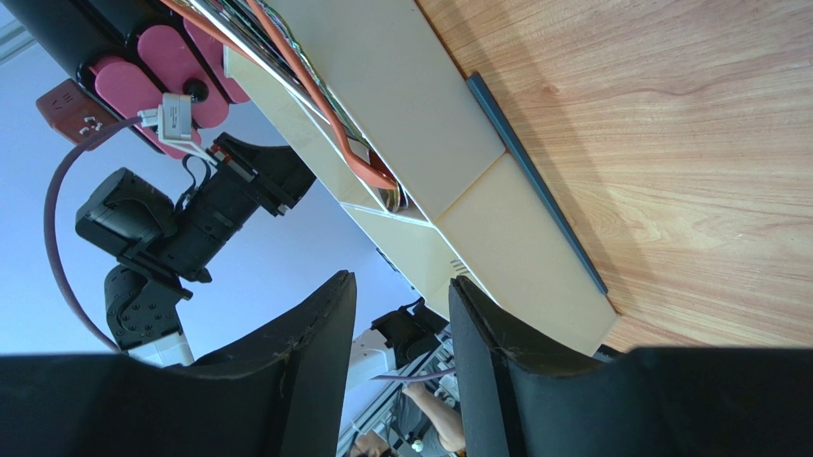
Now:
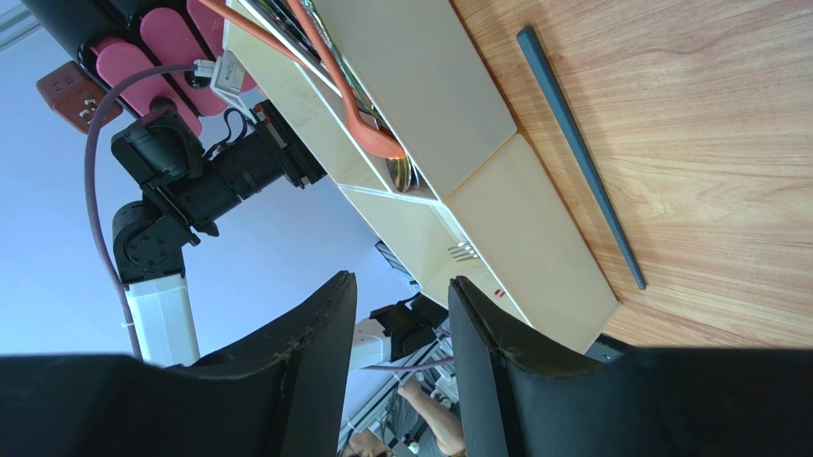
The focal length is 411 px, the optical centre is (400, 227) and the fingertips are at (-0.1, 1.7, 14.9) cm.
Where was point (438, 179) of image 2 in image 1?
[427, 201]
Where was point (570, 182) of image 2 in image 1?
[563, 204]
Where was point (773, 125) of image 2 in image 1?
[765, 166]
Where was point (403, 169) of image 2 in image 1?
[392, 192]
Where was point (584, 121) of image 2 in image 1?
[580, 149]
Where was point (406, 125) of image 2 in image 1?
[393, 153]
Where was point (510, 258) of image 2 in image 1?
[504, 277]
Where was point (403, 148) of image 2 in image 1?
[391, 173]
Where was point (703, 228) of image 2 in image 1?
[699, 255]
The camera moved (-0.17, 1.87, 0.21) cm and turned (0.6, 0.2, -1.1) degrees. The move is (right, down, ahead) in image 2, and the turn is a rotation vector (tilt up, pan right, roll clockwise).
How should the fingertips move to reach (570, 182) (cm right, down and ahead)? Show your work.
Match in image 1: (563, 204)
Lens distortion: small
Corrected for the turn = (563, 204) rotated by (-0.6, -0.2, 1.1) degrees = (562, 211)
Parallax in y = 211 - 182 = 29 px
Pixels from centre = 211 - 227 = -16 px
Depth = (focal length * move down - pixels from centre * move ahead) / parallax = (411 * 1.87 - (-16) * 0.21) / 29 = (768.57 - (-3.36)) / 29 = 771.93 / 29 = 26.6 cm
Right of the camera = (x - centre x) * depth / focal length = (570 - 400) * 26.6 / 411 = 11.0 cm
Down from the camera = (y - centre y) * depth / focal length = (182 - 227) * 26.6 / 411 = -2.9 cm
Offset = (right, down, depth) - fingertips = (11.0, -2.9, 26.6) - (-0.1, 1.7, 14.9) = (11.1, -4.6, 11.7) cm
Would the fingertips close on that exact spot? no
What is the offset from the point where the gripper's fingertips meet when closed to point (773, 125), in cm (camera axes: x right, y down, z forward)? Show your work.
Match in image 1: (765, 166)
Lens distortion: small
Corrected for the turn = (765, 166) rotated by (-0.6, -0.2, 1.1) degrees = (763, 178)
Parallax in y = 178 - 125 = 53 px
Pixels from centre = 178 - 227 = -49 px
Depth = (focal length * move down - pixels from centre * move ahead) / parallax = (411 * 1.87 - (-49) * 0.21) / 53 = (768.57 - (-10.29)) / 53 = 778.86 / 53 = 14.7 cm
Right of the camera: about 13.5 cm
Down from the camera: about -3.7 cm
Offset = (right, down, depth) - fingertips = (13.5, -3.7, 14.7) - (-0.1, 1.7, 14.9) = (13.6, -5.4, -0.2) cm
Would the fingertips close on that exact spot? no
